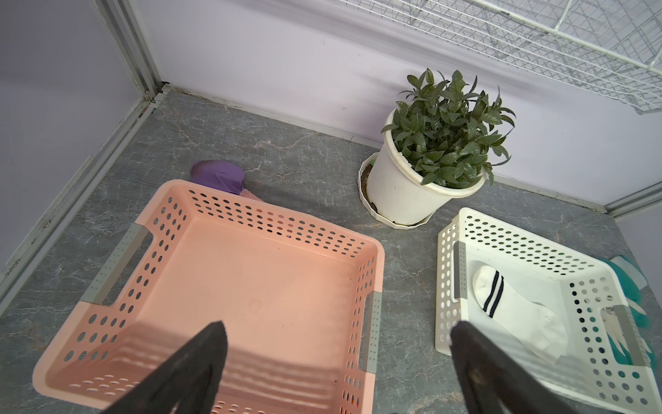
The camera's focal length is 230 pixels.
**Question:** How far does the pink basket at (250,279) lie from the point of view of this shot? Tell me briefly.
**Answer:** In this image, the depth of the pink basket at (250,279) is roughly 33.7 cm.

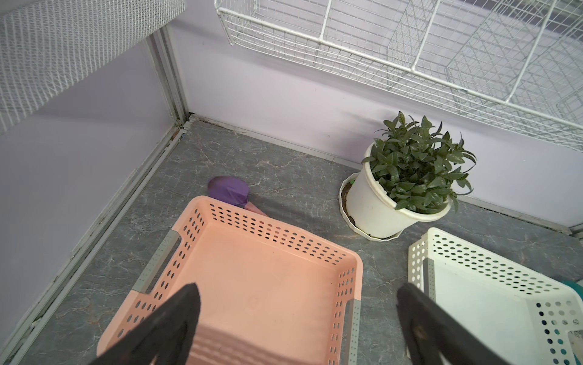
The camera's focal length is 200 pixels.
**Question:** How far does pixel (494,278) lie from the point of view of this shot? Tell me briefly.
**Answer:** In this image, the depth of pixel (494,278) is roughly 43.6 cm.

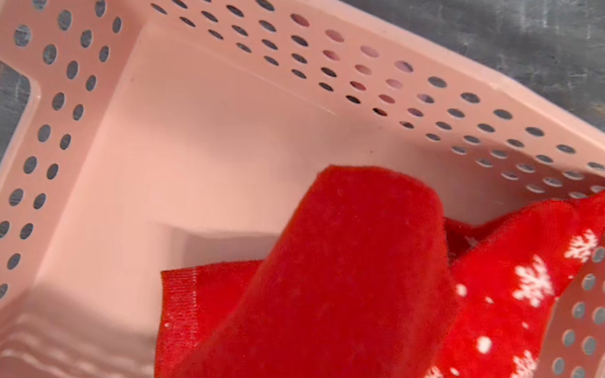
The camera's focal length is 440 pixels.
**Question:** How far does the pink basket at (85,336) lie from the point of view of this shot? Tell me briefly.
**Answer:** In this image, the depth of the pink basket at (85,336) is roughly 23.5 cm.

